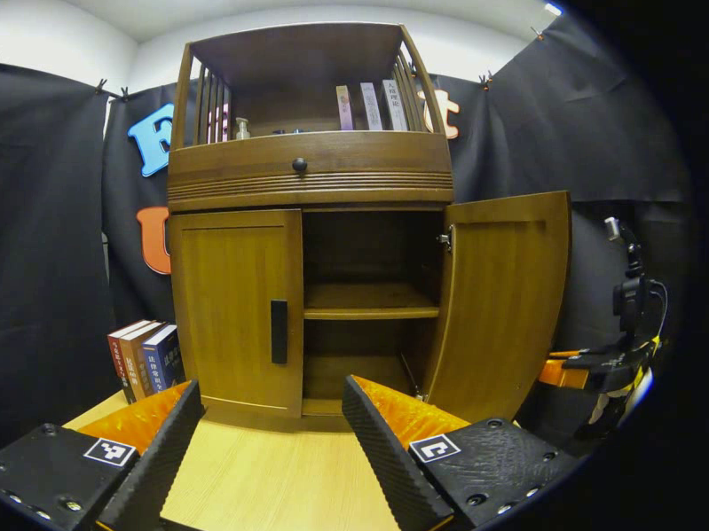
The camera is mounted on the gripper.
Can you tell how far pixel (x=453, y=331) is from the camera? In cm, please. About 47.0 cm.
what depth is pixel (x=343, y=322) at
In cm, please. 88.3 cm or so.
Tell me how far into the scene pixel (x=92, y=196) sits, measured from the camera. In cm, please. Roughly 71.7 cm from the viewpoint.
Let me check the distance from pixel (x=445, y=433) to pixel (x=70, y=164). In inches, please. Around 49.5 in.
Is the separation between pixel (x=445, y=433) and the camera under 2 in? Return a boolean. false
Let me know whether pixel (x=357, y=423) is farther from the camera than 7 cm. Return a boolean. true
